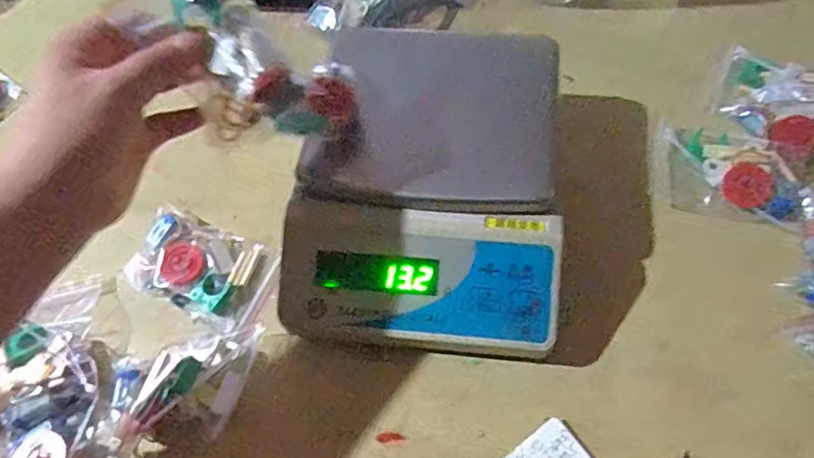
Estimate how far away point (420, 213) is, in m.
0.369
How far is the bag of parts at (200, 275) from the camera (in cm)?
43.4
